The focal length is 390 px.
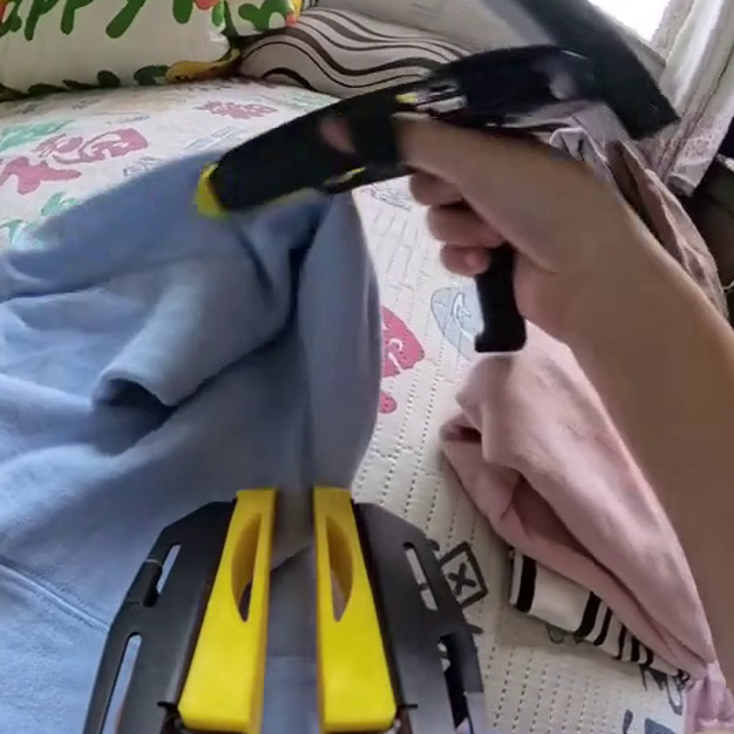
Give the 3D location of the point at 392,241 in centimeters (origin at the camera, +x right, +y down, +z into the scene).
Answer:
(2.5, -11.2, 34.7)

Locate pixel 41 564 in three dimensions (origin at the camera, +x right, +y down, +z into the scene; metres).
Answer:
(-0.122, 0.067, 0.096)

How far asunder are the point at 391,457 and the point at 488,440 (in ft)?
0.17

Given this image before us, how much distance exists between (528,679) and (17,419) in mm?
283

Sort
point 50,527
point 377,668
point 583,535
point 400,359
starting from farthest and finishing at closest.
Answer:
point 400,359 > point 583,535 > point 50,527 > point 377,668

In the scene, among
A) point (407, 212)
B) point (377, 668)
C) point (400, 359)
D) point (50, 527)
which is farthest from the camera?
point (407, 212)

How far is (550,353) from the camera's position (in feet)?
0.70

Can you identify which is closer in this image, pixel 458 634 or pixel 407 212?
pixel 458 634

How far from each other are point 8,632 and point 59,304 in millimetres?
172

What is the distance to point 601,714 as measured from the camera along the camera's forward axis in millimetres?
147

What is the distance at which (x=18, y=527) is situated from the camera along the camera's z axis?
0.10 meters

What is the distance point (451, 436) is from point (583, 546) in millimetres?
94

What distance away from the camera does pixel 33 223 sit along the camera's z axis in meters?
0.25

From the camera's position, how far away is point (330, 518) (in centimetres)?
10.0

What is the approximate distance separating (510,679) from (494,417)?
132 mm

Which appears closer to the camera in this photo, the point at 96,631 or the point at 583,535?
the point at 96,631

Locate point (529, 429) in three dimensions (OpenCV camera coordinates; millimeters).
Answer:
(78, 26, 178)

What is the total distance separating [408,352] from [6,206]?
399 mm

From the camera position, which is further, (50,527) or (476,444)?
(476,444)

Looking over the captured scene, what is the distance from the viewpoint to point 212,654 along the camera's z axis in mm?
54

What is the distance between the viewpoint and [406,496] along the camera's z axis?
0.618 feet

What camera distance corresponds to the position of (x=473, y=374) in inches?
7.71

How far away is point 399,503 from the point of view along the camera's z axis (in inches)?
7.26
